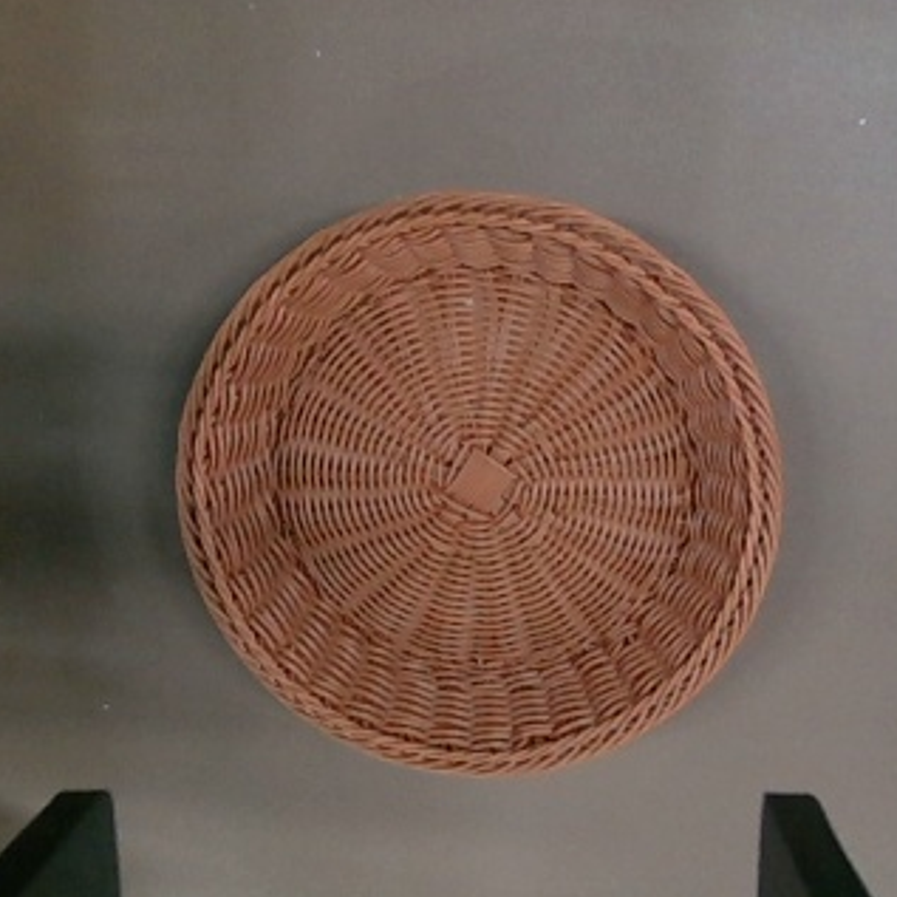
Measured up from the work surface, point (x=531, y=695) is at 2.7 cm.
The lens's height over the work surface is 56.4 cm.
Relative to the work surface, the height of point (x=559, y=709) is 3.7 cm.
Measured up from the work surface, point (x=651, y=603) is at 1.9 cm.
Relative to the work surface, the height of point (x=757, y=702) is 0.0 cm.
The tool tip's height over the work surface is 41.9 cm.
